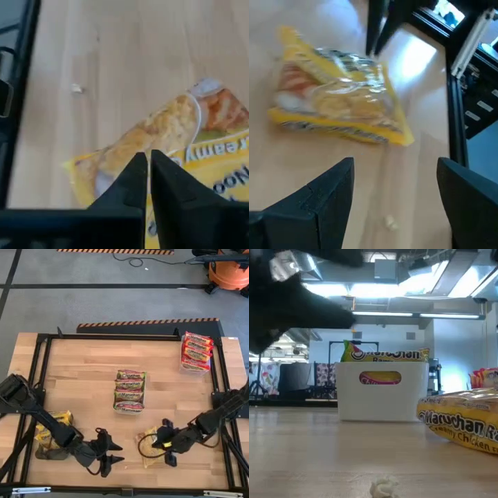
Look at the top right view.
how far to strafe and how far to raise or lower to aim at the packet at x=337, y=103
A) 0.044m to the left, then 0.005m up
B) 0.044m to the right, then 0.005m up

A) 0.044m to the left, then 0.005m up

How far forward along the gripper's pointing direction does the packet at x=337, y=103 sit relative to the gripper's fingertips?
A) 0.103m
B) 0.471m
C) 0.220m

A) 0.103m

